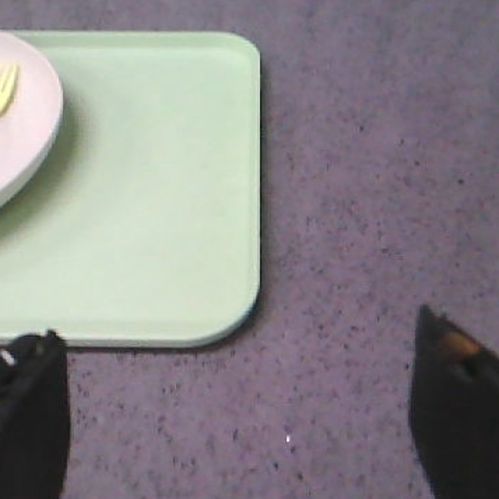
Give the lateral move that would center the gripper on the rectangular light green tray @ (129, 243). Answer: Left: 53 mm
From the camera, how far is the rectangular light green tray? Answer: About 356 mm
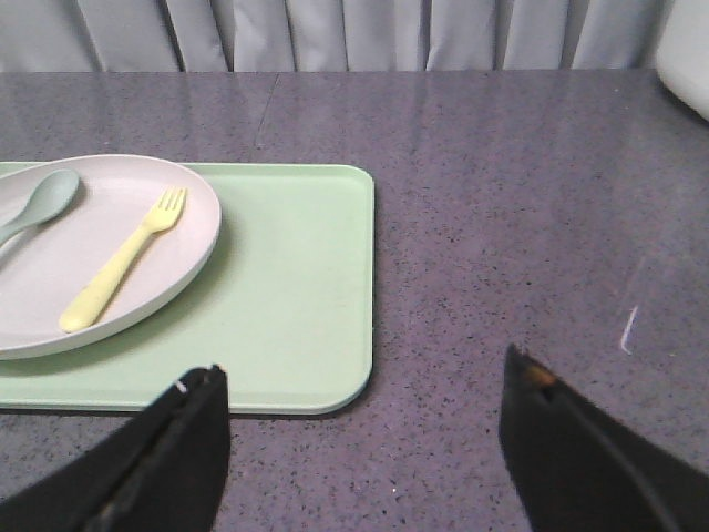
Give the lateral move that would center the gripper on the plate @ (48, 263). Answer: Left: 234 mm
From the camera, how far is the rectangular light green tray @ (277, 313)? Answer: About 373 mm
